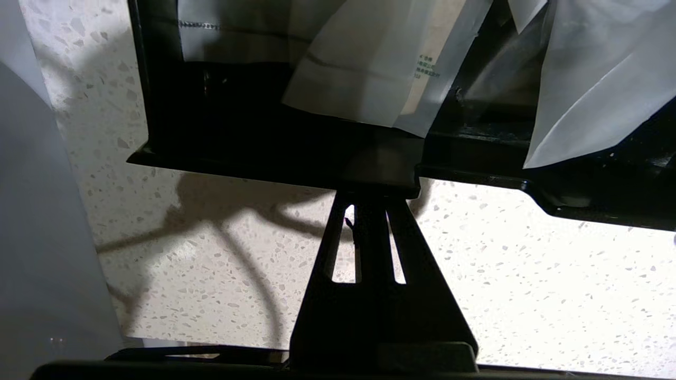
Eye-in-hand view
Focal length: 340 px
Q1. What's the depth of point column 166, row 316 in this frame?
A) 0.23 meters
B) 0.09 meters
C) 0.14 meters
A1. A)

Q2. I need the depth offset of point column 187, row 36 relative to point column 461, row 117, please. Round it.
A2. -0.02 meters

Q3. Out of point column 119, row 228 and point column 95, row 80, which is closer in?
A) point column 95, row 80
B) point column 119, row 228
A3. A)

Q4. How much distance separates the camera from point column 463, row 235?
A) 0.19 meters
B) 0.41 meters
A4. A)

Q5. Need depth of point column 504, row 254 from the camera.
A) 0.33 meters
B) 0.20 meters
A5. B)

